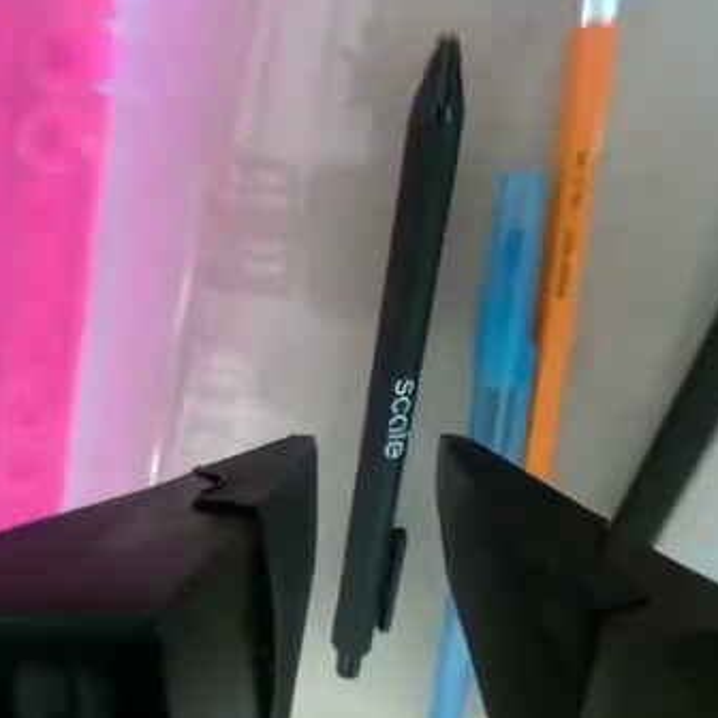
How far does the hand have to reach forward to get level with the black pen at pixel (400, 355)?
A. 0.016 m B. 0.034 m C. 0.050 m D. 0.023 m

B

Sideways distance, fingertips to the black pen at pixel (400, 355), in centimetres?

1.1 cm right.

